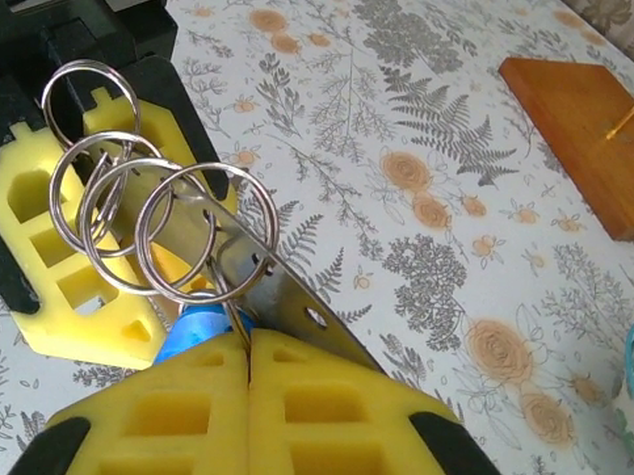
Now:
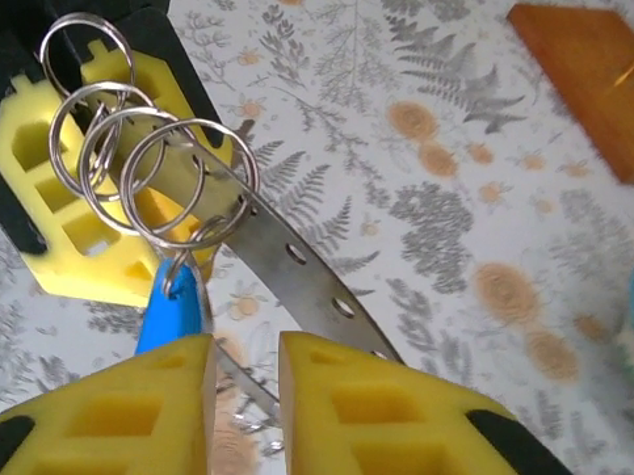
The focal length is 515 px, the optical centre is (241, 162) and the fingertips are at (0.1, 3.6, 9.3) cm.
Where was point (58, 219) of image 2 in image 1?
[53, 275]
